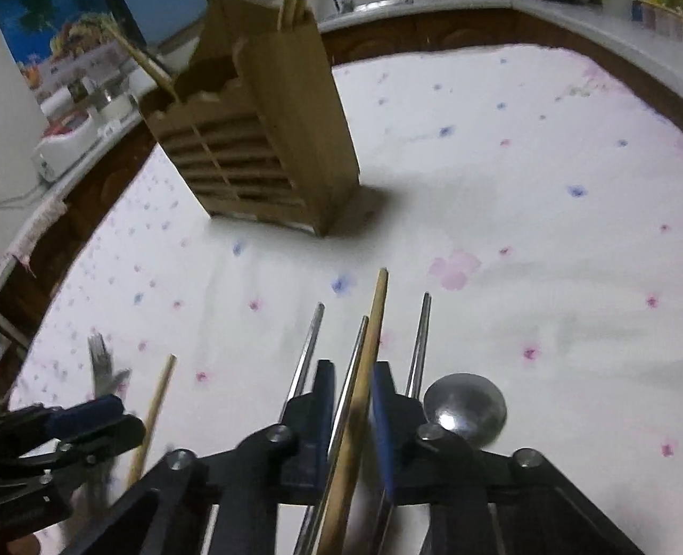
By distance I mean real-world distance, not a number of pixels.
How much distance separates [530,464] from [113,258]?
425 mm

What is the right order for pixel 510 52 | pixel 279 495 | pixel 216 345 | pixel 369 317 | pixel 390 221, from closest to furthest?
pixel 279 495 → pixel 369 317 → pixel 216 345 → pixel 390 221 → pixel 510 52

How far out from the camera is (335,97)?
19.7 cm

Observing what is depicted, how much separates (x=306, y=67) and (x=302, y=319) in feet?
0.494

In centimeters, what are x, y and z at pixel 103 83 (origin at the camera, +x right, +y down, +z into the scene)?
(-148.3, -121.2, 135.4)

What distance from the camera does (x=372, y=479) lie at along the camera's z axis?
119mm

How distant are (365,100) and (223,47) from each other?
0.677 feet

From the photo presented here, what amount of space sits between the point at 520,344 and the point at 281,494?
0.122m

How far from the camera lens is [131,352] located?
0.699 ft

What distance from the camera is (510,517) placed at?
0.057 meters

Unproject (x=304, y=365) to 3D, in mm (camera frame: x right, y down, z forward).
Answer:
(-19, 45, 164)

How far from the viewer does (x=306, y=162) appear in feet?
0.637

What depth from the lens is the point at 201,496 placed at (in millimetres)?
62

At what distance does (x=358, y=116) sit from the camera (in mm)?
337

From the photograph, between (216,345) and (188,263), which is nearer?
(216,345)

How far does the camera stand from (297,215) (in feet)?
0.724

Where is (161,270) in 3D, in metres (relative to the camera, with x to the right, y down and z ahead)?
(-0.164, -0.008, 0.268)

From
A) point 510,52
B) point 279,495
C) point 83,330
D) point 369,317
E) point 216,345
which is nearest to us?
point 279,495

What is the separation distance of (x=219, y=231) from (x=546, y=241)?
9.94 inches

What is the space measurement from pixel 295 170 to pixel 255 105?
1.92 inches

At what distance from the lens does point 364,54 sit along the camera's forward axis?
3.294 feet

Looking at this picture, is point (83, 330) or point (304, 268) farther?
point (83, 330)

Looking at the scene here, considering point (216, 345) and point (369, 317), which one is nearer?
point (369, 317)
